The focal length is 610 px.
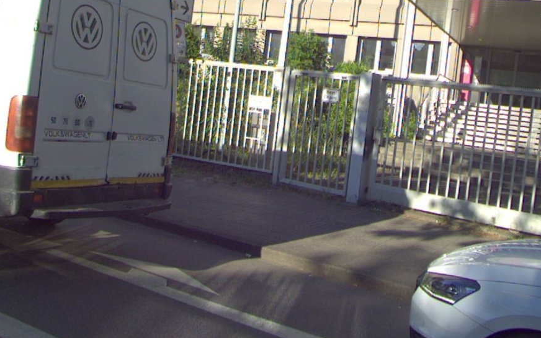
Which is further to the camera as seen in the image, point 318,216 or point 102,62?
point 318,216

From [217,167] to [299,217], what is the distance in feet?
10.5

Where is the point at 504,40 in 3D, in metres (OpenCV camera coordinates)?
(8.68, -4.61, 22.49)

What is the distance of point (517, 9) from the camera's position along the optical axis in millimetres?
16562

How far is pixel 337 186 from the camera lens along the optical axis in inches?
446

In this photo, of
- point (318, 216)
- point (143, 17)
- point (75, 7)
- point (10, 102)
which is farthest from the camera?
point (318, 216)

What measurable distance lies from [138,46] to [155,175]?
1.18m

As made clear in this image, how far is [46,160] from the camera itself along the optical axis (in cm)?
459

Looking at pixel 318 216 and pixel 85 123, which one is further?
pixel 318 216

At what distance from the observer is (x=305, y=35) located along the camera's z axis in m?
25.3

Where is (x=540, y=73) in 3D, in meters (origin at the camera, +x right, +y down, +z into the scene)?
(10.97, -3.75, 24.74)

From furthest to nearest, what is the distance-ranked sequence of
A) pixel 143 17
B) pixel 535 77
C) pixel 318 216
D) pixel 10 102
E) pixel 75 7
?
pixel 535 77 > pixel 318 216 > pixel 143 17 > pixel 75 7 > pixel 10 102

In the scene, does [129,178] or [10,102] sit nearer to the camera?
[10,102]

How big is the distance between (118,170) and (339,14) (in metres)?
23.8

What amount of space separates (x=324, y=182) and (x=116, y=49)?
19.1 feet

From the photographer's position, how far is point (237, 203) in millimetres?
8860

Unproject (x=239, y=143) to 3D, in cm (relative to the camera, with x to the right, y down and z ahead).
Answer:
(-58, -46, 1131)

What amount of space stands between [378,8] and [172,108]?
894 inches

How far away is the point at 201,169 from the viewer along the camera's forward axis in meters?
11.2

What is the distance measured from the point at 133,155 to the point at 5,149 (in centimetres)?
125

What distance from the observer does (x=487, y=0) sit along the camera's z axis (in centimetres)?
1572

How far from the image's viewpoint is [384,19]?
26.8 meters

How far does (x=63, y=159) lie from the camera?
4.75 m
